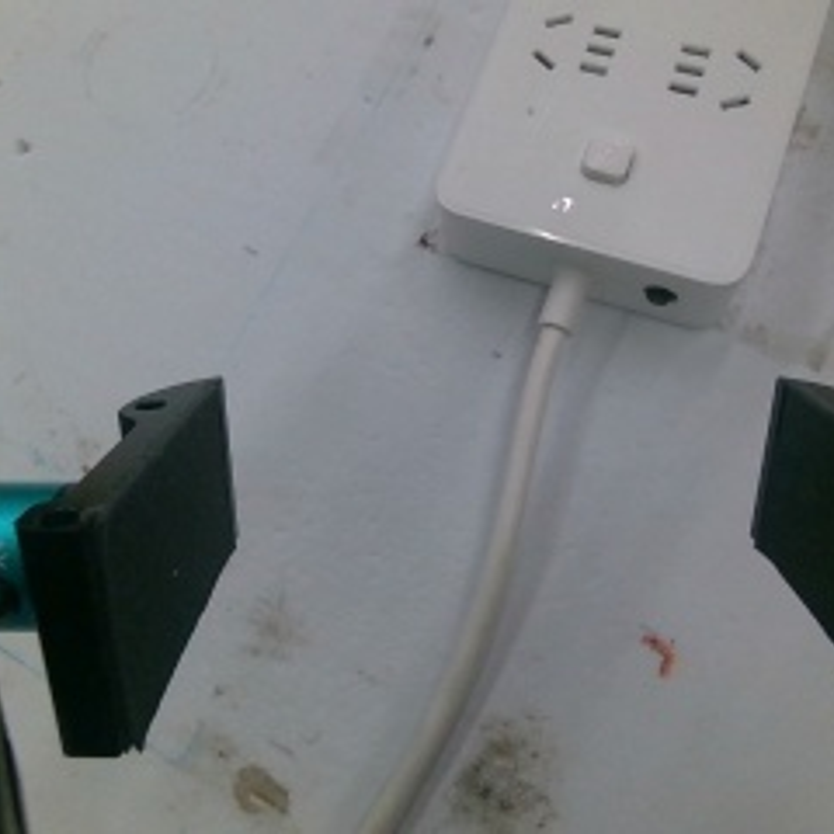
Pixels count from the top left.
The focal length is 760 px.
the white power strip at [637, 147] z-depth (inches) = 7.9
